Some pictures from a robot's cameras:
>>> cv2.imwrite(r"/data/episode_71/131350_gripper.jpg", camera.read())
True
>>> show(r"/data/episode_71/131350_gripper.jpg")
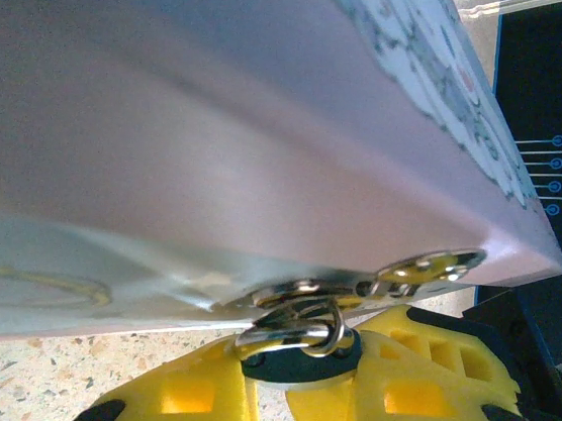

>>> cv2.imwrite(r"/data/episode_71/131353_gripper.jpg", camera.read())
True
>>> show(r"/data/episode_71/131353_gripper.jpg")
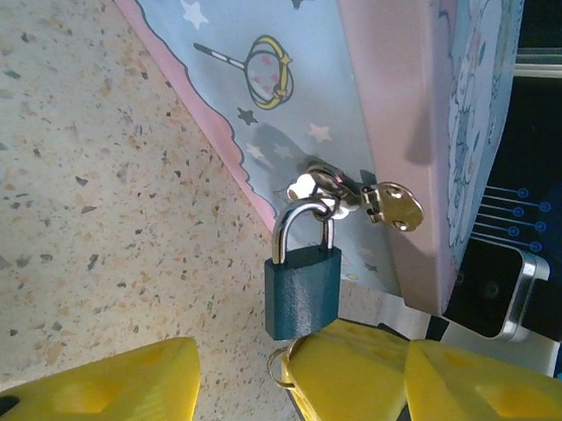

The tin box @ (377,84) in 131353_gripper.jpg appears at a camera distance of 74 mm.
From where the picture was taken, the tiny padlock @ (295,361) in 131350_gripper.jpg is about 80 mm away.
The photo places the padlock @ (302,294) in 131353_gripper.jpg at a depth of 113 mm.
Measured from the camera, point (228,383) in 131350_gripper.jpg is 69 mm away.
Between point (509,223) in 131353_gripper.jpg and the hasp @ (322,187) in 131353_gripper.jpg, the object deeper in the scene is point (509,223) in 131353_gripper.jpg.
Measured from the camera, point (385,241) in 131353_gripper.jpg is 130 mm away.
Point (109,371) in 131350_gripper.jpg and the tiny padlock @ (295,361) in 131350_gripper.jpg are 91 mm apart.
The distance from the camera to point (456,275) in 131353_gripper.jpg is 168 mm.
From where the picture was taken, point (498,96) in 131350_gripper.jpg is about 669 mm away.
